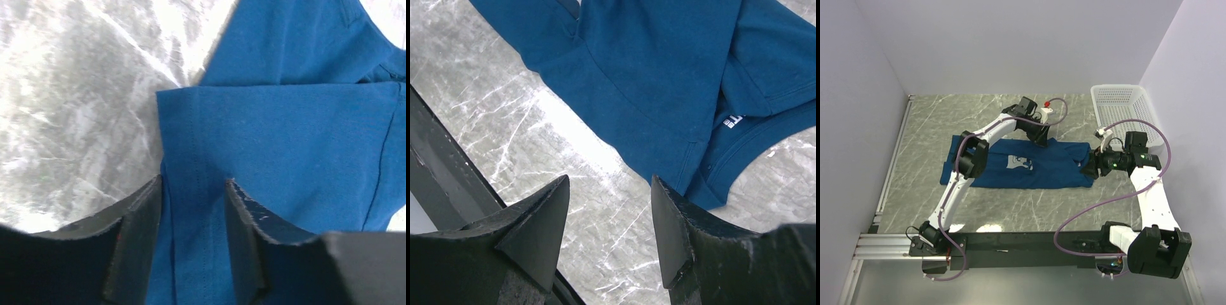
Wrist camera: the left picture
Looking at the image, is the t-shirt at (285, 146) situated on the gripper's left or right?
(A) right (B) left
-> A
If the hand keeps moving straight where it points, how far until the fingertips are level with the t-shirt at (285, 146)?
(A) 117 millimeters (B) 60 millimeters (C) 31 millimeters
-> C
